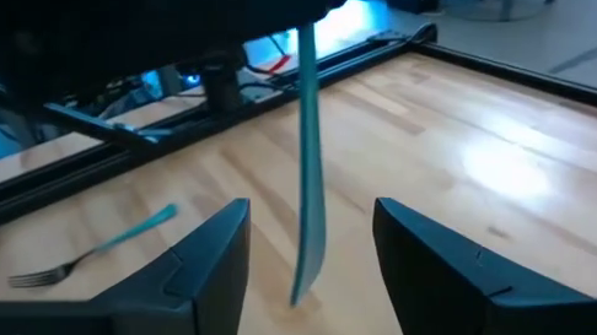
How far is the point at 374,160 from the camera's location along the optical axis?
19.37 inches

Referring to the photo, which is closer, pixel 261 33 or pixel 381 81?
pixel 261 33

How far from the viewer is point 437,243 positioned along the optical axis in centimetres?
8.0

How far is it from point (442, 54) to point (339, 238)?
44.9 centimetres

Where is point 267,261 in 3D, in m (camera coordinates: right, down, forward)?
(-0.030, 0.090, 0.384)

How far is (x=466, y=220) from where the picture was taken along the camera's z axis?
0.40m

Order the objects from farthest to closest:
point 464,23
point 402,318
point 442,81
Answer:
point 464,23, point 442,81, point 402,318

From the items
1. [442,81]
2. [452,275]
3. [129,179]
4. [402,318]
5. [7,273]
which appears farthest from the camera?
[442,81]

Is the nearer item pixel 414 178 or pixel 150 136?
pixel 414 178

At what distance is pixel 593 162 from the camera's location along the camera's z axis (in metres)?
0.44

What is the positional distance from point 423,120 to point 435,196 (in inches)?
6.20

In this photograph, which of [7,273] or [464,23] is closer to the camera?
[7,273]

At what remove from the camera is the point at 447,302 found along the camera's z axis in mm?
73

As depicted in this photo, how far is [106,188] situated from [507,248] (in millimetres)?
467

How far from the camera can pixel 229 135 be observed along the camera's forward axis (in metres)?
0.58

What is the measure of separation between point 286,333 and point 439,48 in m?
0.57

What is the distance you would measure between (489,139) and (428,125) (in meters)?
0.08

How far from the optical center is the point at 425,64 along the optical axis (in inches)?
27.32

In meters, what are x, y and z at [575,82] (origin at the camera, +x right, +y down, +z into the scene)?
(0.376, -0.116, 0.547)

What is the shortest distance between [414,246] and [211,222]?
0.04 m

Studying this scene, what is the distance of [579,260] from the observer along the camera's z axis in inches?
13.51

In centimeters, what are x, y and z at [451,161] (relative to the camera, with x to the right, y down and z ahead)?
(17.8, -0.8, 47.1)

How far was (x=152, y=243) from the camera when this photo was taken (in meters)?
0.42
